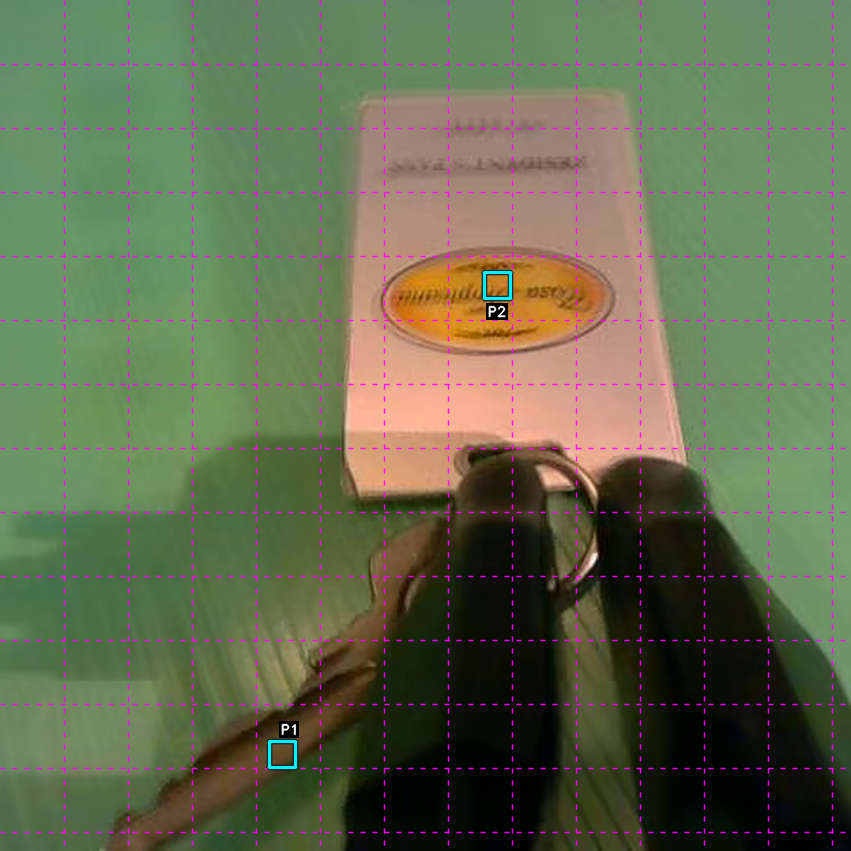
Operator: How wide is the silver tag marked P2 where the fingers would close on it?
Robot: 49 millimetres
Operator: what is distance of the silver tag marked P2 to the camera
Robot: 114 millimetres
